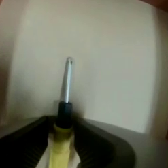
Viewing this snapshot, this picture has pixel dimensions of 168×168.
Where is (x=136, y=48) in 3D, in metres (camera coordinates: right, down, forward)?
(0.067, -0.042, 0.120)

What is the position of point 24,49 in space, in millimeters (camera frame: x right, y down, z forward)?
(-70, -40, 103)

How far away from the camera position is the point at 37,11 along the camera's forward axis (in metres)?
0.10

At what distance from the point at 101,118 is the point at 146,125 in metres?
0.06

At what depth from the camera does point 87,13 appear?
0.367 ft

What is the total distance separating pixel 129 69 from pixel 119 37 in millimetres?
39

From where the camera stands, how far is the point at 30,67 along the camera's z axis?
10.5 cm

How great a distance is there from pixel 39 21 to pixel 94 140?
13.8 cm

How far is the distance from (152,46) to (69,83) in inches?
4.61

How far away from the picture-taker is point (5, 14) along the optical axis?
96mm

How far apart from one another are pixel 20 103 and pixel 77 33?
106 millimetres

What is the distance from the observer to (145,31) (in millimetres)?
121

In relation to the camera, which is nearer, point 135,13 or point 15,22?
point 15,22

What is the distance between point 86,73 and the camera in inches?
4.45

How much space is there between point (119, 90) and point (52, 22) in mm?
113

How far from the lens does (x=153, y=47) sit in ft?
0.40

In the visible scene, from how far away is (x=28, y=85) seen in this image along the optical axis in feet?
0.34

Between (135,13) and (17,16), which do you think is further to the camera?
(135,13)

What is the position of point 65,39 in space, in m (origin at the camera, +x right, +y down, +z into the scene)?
(-0.021, -0.052, 0.109)

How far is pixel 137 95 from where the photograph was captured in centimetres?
12.1
